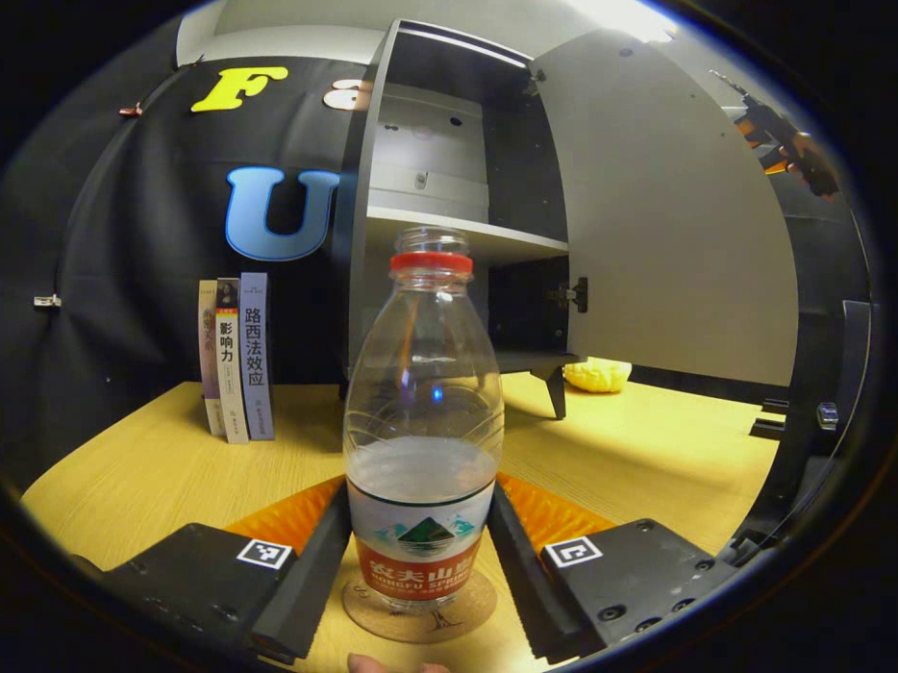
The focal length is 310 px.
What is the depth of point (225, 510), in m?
0.211
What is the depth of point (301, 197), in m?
0.686
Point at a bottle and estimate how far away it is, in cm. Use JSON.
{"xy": [425, 405], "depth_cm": 9.4}
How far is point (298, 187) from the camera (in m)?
0.679
